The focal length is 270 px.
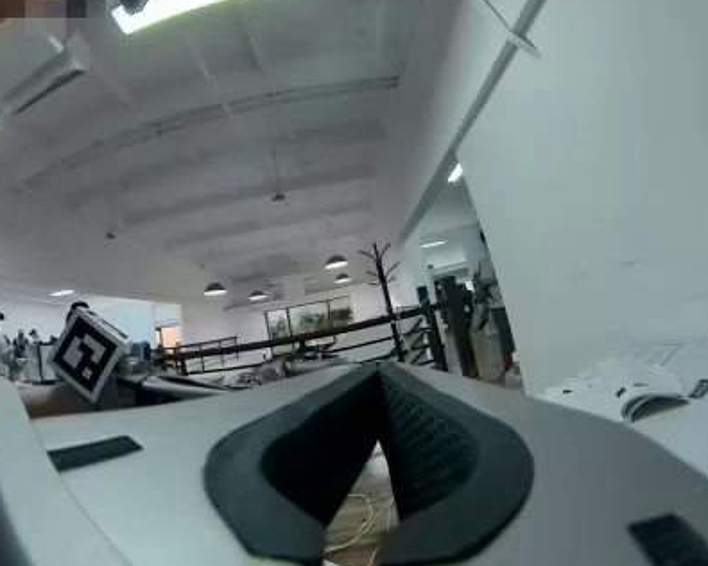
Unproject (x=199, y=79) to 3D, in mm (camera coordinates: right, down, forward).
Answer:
(-1529, -1839, 1944)

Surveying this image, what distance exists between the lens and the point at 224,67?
1894 mm

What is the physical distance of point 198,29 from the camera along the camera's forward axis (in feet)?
4.767

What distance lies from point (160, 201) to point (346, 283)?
3.732 metres

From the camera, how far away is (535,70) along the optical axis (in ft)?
2.635

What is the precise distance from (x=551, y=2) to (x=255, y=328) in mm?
6102

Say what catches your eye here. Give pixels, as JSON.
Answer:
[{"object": "book", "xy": [646, 396]}]

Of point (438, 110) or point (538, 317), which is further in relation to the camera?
point (438, 110)

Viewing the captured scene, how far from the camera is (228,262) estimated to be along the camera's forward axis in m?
5.701

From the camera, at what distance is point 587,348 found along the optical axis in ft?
3.282

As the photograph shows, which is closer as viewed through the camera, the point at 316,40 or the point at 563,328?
the point at 563,328

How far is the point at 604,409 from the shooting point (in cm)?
47.2

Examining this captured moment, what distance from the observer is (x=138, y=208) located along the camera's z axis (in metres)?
4.110

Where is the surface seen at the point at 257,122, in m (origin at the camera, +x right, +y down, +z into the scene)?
(-1.259, -1.948, 2.917)

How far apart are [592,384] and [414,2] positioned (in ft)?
8.923

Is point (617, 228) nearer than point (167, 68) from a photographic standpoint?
Yes

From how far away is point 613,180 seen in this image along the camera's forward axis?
0.660 m

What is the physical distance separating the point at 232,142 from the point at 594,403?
408.6 cm
